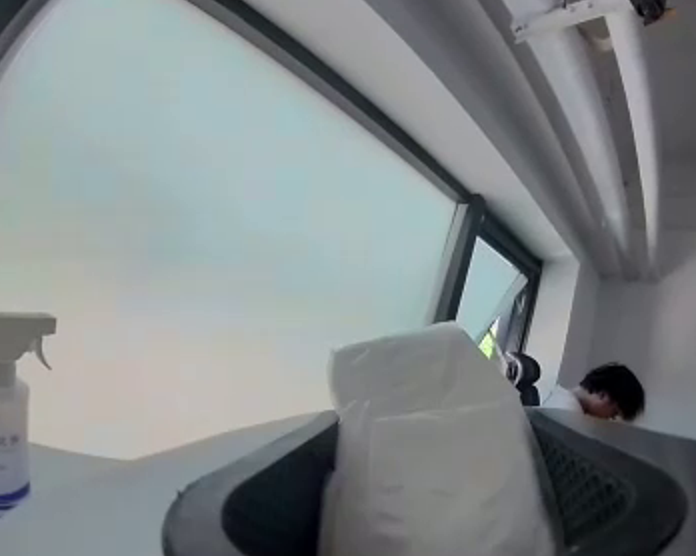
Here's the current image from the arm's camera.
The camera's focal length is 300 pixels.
Depth-wise, which is further back, the surface at (x=359, y=5) or the packet at (x=425, y=483)?
the surface at (x=359, y=5)
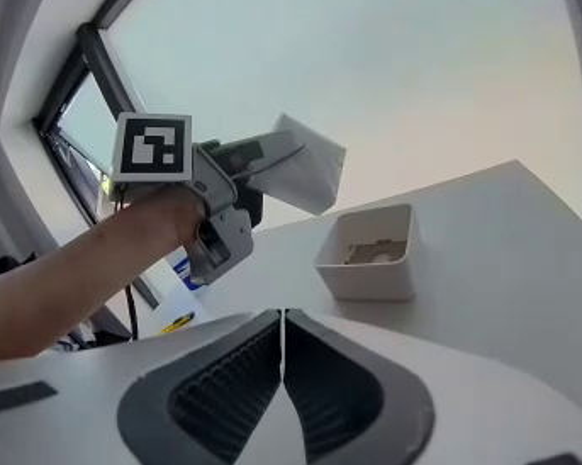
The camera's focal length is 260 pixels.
Depth-wise, which is further back, the surface at (x=508, y=67) or the container at (x=370, y=250)?
the surface at (x=508, y=67)
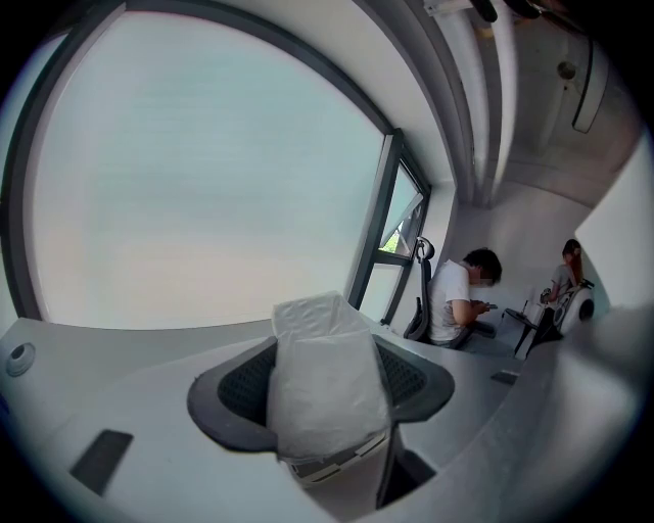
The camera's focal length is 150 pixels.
Depth-wise, which is further back, the surface at (x=288, y=228) or the packet at (x=322, y=348)?
the surface at (x=288, y=228)
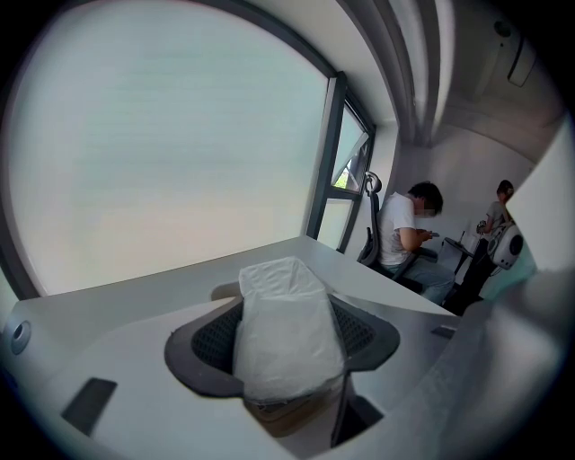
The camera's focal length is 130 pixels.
Depth-wise, which is further back, the packet at (x=286, y=333) or the surface at (x=332, y=148)?
the surface at (x=332, y=148)
